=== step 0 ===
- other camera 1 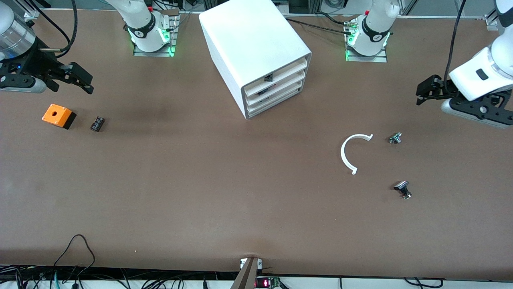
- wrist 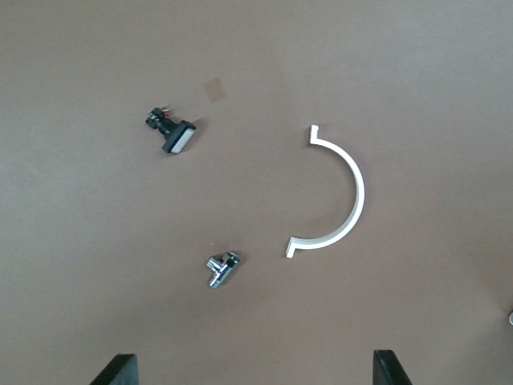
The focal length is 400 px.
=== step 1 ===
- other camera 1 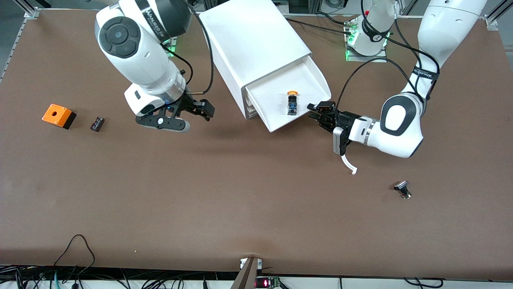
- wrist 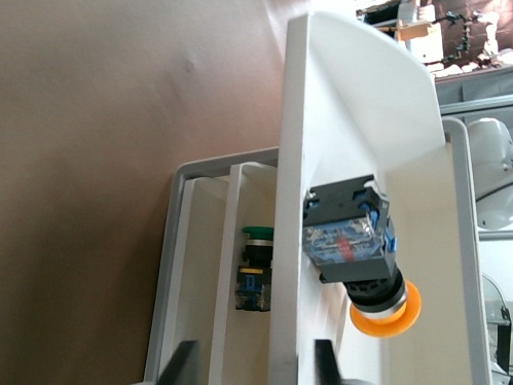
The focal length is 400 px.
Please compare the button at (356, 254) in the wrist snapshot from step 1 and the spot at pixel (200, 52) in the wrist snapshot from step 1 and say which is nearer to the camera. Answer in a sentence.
Pretty sure it's the button at (356, 254) in the wrist snapshot from step 1.
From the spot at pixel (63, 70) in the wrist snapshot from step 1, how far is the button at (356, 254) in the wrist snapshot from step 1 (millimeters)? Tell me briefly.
~277 millimetres
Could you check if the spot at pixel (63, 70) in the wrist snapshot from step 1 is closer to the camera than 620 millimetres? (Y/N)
Y
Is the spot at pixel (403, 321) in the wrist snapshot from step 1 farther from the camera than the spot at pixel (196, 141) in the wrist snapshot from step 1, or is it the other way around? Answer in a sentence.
The spot at pixel (196, 141) in the wrist snapshot from step 1, it's more distant.
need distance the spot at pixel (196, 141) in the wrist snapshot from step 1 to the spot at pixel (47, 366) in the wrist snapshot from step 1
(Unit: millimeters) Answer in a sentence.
It's about 279 millimetres.
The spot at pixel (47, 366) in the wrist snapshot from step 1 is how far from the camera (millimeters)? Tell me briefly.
Estimated at 288 millimetres.
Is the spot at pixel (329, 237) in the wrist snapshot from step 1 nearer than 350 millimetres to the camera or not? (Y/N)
Y
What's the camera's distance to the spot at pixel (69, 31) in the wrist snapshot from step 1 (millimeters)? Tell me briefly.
Maybe 336 millimetres.
